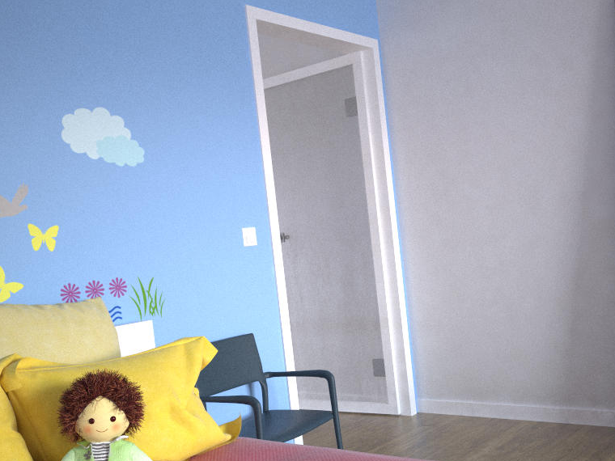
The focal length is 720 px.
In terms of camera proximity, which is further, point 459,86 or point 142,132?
point 459,86

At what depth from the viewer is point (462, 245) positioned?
3838 mm

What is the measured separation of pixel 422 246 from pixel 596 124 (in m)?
1.12

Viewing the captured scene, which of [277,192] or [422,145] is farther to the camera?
[277,192]

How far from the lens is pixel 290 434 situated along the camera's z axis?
265 centimetres

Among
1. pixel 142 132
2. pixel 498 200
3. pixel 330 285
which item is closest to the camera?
pixel 142 132

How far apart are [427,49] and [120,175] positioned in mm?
1972

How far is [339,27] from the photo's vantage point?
3839mm

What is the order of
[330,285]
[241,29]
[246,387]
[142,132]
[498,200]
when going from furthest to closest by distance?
[330,285] > [498,200] > [241,29] > [246,387] > [142,132]

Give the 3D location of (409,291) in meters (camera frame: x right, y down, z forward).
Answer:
(0.59, 0.35, 4.07)

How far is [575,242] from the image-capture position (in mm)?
3439

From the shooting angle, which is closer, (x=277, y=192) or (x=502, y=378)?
(x=502, y=378)

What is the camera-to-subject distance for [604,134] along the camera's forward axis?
10.9 ft

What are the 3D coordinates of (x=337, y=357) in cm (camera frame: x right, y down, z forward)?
(18, 77, 426)

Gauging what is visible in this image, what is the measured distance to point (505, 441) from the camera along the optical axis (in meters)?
3.31

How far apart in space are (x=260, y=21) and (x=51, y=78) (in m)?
1.16

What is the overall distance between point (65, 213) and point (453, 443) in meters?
2.07

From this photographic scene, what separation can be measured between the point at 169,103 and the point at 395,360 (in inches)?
77.9

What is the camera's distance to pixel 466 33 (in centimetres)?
377

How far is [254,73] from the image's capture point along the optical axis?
3.30 meters

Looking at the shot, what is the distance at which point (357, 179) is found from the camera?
13.5 feet

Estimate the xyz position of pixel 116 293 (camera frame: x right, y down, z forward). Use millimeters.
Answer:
(-702, 231, 2636)

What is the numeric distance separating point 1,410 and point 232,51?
2.02 metres
